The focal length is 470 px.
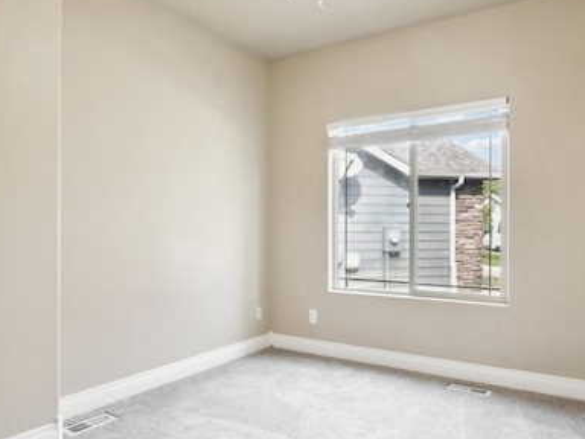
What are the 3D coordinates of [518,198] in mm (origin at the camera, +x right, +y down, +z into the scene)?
(1622, -146, 3279)

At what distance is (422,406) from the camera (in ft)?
9.71

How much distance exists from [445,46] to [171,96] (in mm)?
2124

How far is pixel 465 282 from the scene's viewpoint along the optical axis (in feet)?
11.8

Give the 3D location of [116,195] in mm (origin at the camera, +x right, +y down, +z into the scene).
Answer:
(-1157, -153, 3207)

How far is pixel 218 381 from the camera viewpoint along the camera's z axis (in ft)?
11.5

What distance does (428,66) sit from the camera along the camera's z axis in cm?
368

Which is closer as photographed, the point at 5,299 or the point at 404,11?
the point at 5,299

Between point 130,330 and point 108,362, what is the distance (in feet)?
0.80

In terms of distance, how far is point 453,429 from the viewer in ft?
8.58

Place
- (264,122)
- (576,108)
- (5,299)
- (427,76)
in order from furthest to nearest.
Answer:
(264,122) > (427,76) > (576,108) > (5,299)

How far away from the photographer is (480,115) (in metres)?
3.49

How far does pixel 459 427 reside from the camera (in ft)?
8.63

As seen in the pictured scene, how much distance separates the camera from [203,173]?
152 inches

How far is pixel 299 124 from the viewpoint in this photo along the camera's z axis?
14.5 ft

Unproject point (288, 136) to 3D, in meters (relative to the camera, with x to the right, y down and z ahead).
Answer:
(-0.03, -0.78, 4.48)

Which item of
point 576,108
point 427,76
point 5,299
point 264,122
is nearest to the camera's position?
point 5,299

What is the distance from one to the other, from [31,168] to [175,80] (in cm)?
148

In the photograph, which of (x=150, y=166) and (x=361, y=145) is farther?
(x=361, y=145)

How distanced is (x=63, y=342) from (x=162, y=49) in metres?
2.12

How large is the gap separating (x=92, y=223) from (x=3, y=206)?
0.71m

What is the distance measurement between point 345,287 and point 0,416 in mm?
2698

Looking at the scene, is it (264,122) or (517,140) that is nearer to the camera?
(517,140)
